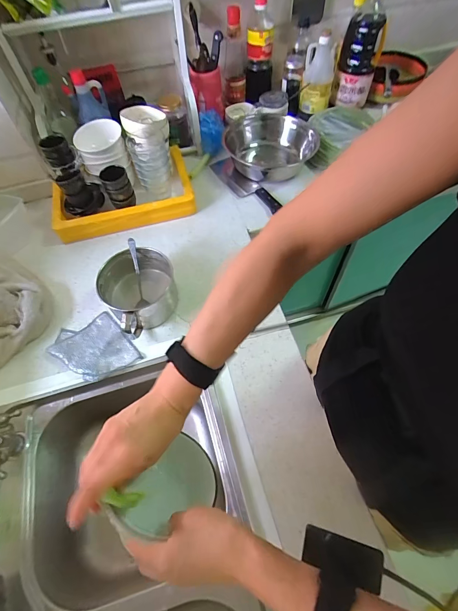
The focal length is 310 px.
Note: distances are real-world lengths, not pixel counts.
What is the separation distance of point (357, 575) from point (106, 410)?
21.41 inches

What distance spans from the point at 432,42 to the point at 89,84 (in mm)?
1069

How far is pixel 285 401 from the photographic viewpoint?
550 mm

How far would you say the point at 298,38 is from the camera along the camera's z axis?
899 mm

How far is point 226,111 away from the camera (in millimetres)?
1001

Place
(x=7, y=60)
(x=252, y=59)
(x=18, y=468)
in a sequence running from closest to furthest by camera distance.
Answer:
(x=18, y=468)
(x=7, y=60)
(x=252, y=59)

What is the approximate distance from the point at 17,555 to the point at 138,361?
12.91 inches

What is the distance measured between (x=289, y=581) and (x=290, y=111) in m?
1.078

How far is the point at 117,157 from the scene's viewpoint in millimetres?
742

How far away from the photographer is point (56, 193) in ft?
2.394

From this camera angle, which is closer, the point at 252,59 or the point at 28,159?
the point at 28,159

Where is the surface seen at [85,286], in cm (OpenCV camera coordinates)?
(-32.0, -4.2, 69.7)

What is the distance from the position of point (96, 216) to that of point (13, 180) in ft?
0.882

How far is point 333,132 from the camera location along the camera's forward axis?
83.8 centimetres

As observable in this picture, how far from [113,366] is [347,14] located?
1.258 m

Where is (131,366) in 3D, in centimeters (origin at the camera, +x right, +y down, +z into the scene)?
(-18.3, 11.5, 58.5)

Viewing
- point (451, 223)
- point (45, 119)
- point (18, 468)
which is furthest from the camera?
point (45, 119)

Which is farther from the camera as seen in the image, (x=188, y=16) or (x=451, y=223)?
(x=188, y=16)

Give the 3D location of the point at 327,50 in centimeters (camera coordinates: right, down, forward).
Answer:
(27.8, -72.0, 88.2)

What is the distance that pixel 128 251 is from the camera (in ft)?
2.092

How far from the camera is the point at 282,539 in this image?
0.441 m

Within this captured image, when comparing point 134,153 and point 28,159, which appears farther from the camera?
point 28,159

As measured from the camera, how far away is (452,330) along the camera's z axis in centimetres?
32.5
